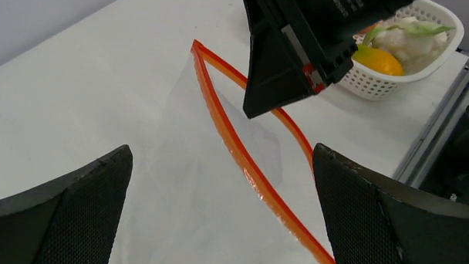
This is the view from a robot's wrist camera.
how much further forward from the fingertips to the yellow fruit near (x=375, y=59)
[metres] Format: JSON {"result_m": 0.295}
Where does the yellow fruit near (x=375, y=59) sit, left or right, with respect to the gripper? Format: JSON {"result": "right"}
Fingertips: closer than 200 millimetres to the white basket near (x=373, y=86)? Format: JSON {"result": false}
